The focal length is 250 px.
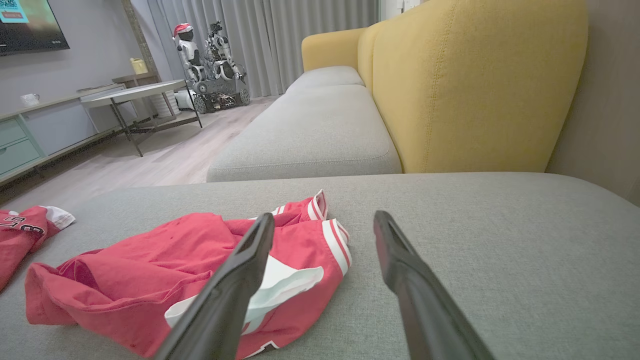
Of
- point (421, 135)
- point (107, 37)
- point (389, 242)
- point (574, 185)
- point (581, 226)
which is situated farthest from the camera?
point (107, 37)

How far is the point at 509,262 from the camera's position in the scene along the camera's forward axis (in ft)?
0.856

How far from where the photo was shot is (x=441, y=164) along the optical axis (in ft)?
1.881

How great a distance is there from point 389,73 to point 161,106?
3137 millimetres

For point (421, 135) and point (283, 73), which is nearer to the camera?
point (421, 135)

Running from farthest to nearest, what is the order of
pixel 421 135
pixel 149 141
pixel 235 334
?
pixel 149 141 > pixel 421 135 > pixel 235 334

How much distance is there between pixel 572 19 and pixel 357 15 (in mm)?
3388

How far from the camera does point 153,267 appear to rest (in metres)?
0.253

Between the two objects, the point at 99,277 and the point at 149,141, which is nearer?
the point at 99,277

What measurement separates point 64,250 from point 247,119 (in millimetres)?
2420

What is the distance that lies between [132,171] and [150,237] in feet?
5.700

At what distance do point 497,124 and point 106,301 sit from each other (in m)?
0.683

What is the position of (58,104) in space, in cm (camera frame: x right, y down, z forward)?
(-204.5, -75.3, 181.6)

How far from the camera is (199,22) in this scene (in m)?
3.278

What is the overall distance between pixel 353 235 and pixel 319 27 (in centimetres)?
371.2

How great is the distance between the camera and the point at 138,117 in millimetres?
2703

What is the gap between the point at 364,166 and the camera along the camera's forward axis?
2.108ft

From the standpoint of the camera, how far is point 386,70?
3.109ft

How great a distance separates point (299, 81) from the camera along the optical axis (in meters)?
2.061

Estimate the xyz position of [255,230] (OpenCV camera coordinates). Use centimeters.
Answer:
(-2.6, 1.2, 9.7)

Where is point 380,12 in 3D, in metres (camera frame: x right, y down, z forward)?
(0.708, -2.197, 2.821)

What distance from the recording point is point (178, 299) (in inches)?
9.21

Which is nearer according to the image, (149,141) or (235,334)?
(235,334)
